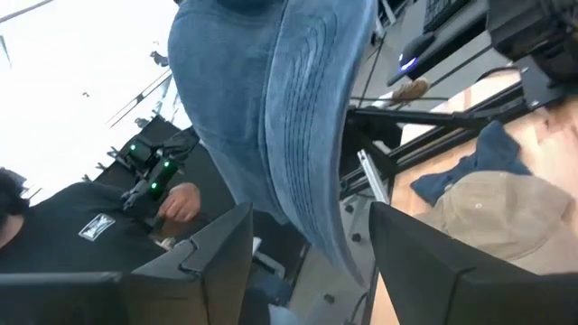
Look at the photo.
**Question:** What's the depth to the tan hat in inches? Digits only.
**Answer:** 14

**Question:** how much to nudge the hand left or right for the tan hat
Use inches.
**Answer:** right 10

